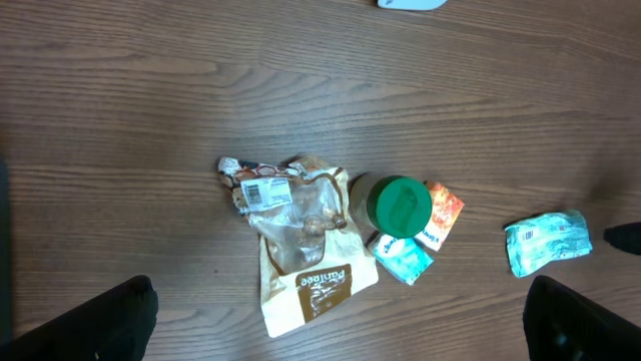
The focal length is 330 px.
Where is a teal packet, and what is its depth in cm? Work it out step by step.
Location: (546, 241)
Edges: (507, 253), (587, 227)
Size in the image = sqrt((587 - 507)^2 + (253 - 227)^2) = 84 px
True size: about 12.9 cm
Depth = focal length * true size / size in the image = 330 * 12.9 / 84 = 50.7 cm
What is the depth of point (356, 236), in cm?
39.9
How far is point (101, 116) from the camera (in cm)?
34.0
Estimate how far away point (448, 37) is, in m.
0.43
